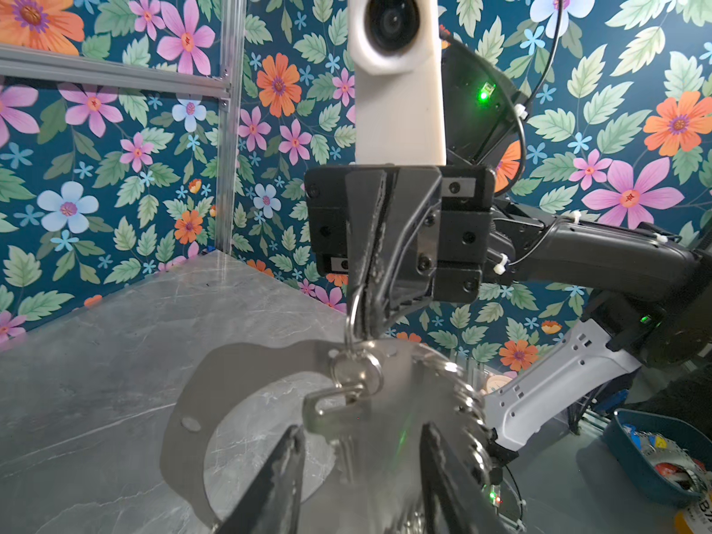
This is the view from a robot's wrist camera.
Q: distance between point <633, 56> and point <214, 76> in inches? 31.8 in
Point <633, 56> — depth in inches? 18.2 in
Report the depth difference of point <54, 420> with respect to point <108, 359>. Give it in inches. -3.6 in
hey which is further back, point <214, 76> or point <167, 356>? point <214, 76>
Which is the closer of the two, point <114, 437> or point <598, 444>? point <114, 437>
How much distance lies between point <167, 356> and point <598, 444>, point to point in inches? 35.8 in
